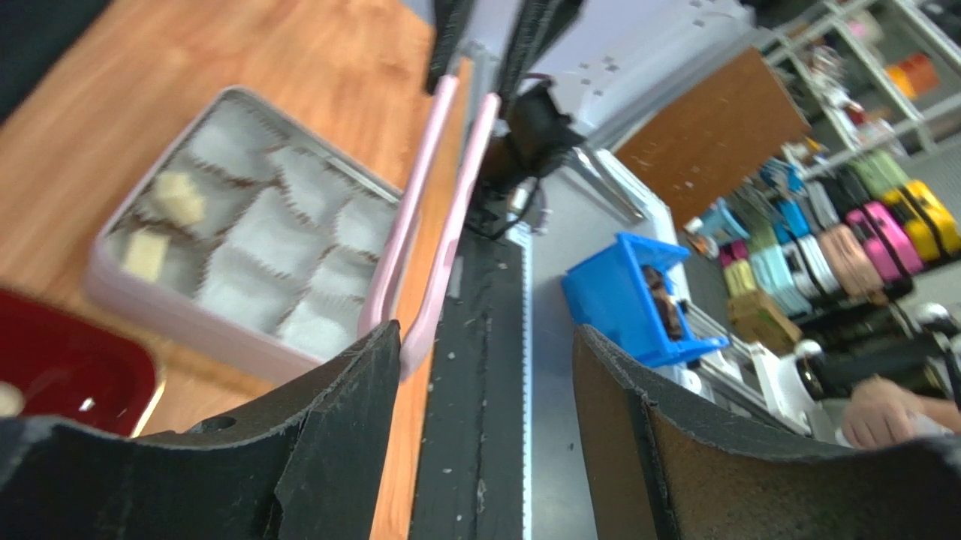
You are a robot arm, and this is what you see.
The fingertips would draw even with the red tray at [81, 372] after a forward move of 48 millimeters.
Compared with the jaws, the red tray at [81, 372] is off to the left.
